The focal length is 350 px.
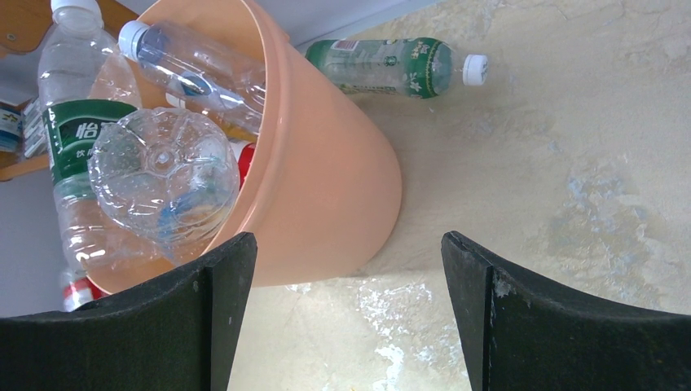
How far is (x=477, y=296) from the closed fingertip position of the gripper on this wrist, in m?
0.06

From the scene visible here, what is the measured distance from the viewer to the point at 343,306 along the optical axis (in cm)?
42.4

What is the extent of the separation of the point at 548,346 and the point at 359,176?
0.24 meters

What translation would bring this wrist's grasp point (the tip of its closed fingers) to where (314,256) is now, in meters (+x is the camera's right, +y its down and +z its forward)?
(-0.029, 0.029, 0.135)

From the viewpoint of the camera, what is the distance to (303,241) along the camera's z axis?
0.843 feet

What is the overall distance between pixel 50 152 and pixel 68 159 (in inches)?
0.76

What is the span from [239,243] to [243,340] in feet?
1.38

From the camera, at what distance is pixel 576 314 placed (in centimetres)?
6.2

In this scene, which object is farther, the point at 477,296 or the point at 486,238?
the point at 486,238

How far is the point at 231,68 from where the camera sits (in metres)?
0.28

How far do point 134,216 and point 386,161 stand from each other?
0.834ft

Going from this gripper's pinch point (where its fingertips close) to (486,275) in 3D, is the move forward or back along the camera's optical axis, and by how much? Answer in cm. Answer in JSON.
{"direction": "back", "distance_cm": 4.9}

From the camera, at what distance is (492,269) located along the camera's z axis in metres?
0.10

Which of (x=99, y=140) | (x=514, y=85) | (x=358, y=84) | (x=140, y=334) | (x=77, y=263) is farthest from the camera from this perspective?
(x=358, y=84)

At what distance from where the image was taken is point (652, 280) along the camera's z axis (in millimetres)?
288

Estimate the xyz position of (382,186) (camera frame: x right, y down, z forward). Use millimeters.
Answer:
(30, -13, 345)

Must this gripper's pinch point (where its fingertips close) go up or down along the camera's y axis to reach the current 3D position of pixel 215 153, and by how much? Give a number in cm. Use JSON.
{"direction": "up", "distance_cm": 3.8}

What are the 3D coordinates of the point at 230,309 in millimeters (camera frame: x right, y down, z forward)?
(-41, 37, 118)

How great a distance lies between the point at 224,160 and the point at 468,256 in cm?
12.0

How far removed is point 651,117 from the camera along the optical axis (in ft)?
1.01

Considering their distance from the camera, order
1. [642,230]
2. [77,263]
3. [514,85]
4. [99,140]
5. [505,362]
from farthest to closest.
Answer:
[514,85], [642,230], [77,263], [99,140], [505,362]

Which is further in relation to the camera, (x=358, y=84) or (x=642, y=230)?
(x=358, y=84)

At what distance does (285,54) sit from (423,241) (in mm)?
252

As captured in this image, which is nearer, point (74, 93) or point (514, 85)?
point (74, 93)

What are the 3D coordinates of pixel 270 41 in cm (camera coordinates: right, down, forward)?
(-4.9, -9.6, 21.2)

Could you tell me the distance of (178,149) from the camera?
161 millimetres

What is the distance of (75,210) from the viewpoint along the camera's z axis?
0.24m
